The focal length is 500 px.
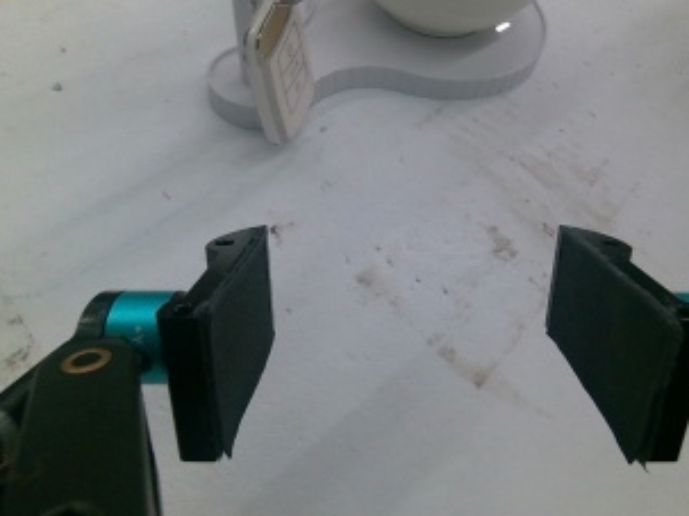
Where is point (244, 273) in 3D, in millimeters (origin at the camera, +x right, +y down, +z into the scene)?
(-19, 3, 94)

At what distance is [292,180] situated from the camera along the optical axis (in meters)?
0.265

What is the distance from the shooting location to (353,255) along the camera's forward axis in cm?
24.3

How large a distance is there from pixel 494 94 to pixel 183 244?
0.216 m

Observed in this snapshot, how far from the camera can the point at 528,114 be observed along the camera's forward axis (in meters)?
0.312

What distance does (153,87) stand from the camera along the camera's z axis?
290mm

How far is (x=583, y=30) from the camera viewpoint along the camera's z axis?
37.0cm

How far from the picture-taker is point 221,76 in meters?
0.282

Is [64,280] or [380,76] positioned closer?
[64,280]

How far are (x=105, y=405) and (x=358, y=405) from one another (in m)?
0.153

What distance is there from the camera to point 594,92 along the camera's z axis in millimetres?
331

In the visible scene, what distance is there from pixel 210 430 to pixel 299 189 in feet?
0.628

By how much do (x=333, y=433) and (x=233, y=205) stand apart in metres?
0.122

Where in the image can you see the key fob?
(278,71)

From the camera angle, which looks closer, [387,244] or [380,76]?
[387,244]

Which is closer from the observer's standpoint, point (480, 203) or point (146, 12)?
point (480, 203)

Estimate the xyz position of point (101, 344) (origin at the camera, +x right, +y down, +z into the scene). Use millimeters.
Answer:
(-36, 13, 75)

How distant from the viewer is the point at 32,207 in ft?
0.789
